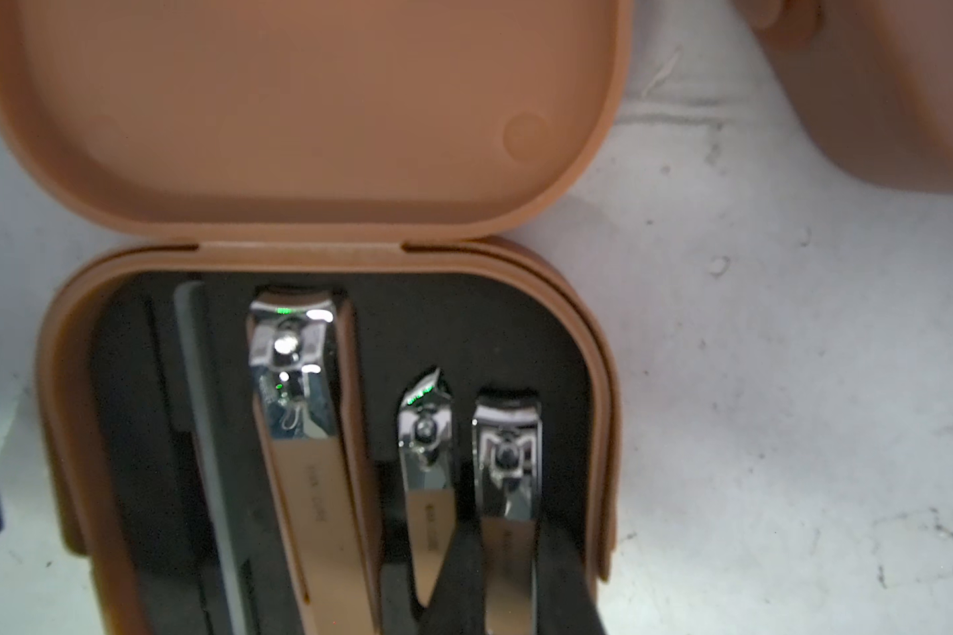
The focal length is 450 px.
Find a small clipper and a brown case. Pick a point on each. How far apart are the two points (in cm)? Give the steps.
Small clipper: pixel (507, 415), depth ≈ 8.5 cm
Brown case: pixel (316, 89), depth ≈ 7.9 cm
Gap across the image ≈ 6.5 cm
Depth gap = 8.5 − 7.9 = 0.6 cm
Distance = √(gap across the image² + depth gap²) = √(6.5² + 0.6²) = 6.5 cm
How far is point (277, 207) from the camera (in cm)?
8.3
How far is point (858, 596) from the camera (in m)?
0.110
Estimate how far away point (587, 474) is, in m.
0.086
